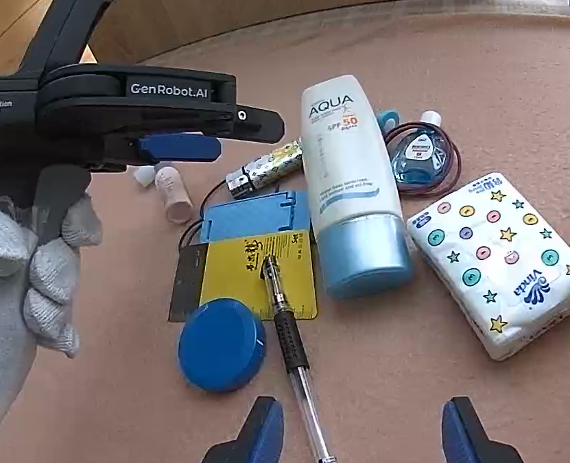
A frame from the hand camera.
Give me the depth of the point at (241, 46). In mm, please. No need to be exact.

about 409 mm

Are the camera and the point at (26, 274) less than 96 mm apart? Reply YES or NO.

NO

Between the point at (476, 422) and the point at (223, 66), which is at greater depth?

the point at (223, 66)

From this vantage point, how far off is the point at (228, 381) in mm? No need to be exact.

about 186 mm

